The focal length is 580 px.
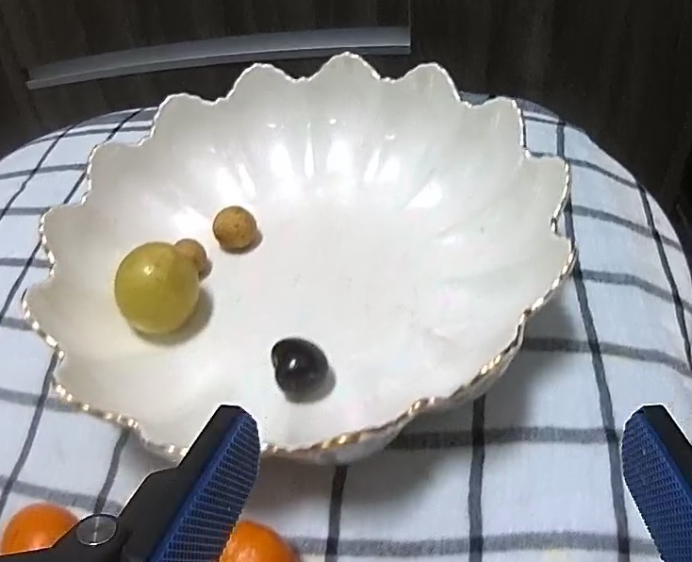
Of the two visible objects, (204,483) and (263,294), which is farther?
(263,294)

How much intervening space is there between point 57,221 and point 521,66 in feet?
1.985

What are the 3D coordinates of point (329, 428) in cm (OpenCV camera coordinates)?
(-0.9, 6.6, 25.8)

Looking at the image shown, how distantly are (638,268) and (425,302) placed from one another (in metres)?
0.129

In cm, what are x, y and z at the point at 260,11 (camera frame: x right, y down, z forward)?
(-11.7, -33.4, 67.3)

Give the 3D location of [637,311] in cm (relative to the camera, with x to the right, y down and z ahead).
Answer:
(15.7, 1.8, 28.6)

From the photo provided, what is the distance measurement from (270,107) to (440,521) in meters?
0.285

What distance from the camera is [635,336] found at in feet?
0.905

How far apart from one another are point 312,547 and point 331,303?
13.5 centimetres

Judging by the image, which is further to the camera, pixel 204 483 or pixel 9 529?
pixel 9 529

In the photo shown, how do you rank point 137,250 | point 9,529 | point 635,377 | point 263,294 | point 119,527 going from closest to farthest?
point 119,527 → point 9,529 → point 635,377 → point 137,250 → point 263,294

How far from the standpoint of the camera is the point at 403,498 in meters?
0.242

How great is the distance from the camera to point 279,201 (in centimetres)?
38.2

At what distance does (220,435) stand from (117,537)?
3.2 centimetres

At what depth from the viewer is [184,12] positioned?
0.679 m

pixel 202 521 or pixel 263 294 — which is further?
pixel 263 294

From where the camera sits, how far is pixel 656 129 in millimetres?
736

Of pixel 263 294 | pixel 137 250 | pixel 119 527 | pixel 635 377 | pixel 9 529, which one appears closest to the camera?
pixel 119 527

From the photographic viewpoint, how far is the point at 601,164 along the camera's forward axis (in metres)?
0.379

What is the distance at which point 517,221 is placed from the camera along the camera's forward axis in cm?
29.6

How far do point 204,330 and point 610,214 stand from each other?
10.07 inches

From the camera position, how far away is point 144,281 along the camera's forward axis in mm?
287

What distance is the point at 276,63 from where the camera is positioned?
0.718 m
